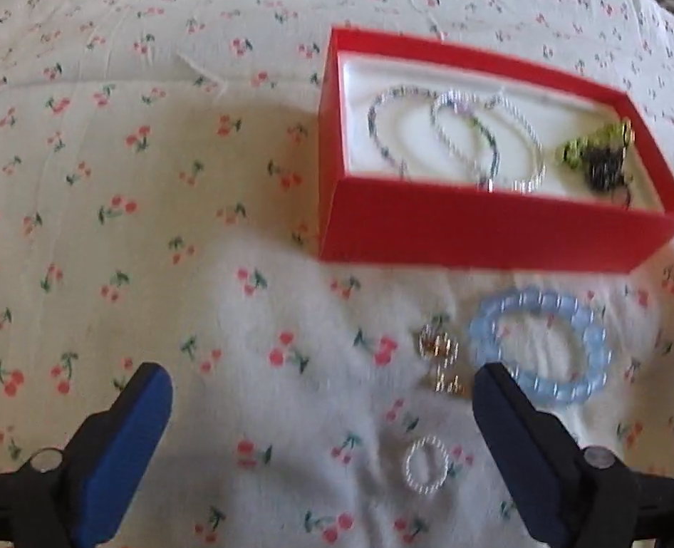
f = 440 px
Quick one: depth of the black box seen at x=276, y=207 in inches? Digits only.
Not in view
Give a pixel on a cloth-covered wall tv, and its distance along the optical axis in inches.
Not in this picture
